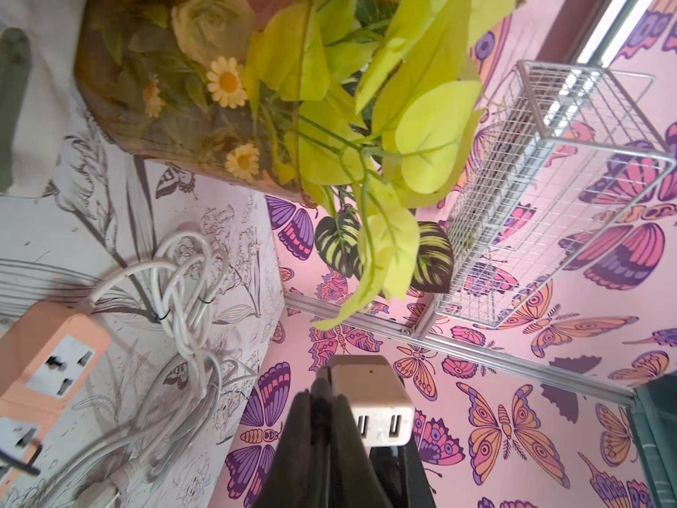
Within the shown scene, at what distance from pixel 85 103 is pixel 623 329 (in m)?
0.913

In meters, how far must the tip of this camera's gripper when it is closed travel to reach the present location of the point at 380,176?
0.105

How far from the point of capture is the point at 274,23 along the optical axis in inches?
5.54

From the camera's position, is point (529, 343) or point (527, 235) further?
point (529, 343)

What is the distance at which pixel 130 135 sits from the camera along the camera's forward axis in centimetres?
20.2

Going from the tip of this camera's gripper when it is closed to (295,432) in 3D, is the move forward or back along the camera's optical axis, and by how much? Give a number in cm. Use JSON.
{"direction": "back", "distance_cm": 2.5}

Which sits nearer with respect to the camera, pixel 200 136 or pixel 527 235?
pixel 200 136

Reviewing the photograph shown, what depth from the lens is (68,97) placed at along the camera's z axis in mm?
173

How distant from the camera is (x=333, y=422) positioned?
3.14 inches

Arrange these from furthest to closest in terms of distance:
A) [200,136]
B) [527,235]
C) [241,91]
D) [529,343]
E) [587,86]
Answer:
[529,343], [527,235], [587,86], [200,136], [241,91]

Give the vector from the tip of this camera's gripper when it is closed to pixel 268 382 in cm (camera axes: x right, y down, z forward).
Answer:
(-18.5, 27.3, 66.2)

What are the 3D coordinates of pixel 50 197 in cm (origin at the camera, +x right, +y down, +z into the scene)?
(-19.5, -3.6, 18.0)

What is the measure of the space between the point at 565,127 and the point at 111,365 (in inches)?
21.12

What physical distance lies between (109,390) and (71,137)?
21.8 cm

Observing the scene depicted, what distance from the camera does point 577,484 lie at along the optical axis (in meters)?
0.678

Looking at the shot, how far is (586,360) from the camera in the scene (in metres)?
0.734

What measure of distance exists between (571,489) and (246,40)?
974 mm

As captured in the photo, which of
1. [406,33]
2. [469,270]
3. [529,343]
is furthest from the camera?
[529,343]

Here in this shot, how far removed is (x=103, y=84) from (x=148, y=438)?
1.136 ft

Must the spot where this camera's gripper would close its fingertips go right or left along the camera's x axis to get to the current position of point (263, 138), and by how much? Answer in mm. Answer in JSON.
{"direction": "left", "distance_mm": 42}

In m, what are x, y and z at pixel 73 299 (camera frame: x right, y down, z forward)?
(-0.206, 0.033, 0.210)

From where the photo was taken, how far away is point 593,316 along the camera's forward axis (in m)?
0.623

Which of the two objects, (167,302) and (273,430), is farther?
(273,430)

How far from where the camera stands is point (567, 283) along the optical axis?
0.575 meters

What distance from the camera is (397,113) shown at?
138 millimetres

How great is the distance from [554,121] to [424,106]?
306mm

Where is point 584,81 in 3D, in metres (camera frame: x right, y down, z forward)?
(0.249, -0.164, 0.303)
